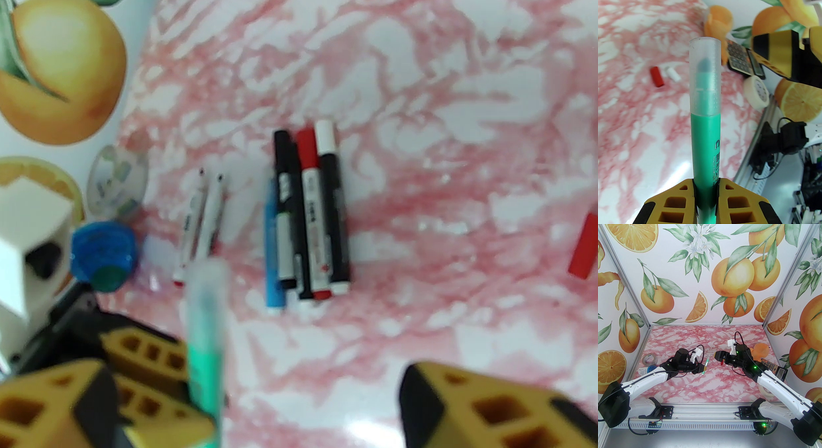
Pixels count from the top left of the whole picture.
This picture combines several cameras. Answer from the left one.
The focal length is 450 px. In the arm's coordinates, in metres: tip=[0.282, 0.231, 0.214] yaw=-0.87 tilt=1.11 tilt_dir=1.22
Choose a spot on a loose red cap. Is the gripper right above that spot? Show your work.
Loose red cap: pixel (586, 246)
Going straight down, the gripper lands at: (502, 349)
Offset right in the picture ≈ 0.065 m
Offset up in the picture ≈ 0.050 m
Picture right, in the arm's axes = (cos(yaw), sin(yaw)) = (cos(-0.87), sin(-0.87)) = (0.645, -0.764)
Picture up, in the arm's axes = (-sin(yaw), cos(yaw)) = (0.764, 0.645)
Move = offset right × picture right + offset up × picture up = 0.065 × (0.645, -0.764) + 0.050 × (0.764, 0.645) = (0.080, -0.017) m
Target = tip + move = (0.282, 0.231) + (0.080, -0.017) = (0.362, 0.214) m
Distance to move = √(0.080² + (-0.017)²) = 0.082 m
Lined up (within 0.02 m)? 0.082 ≥ 0.02, so no
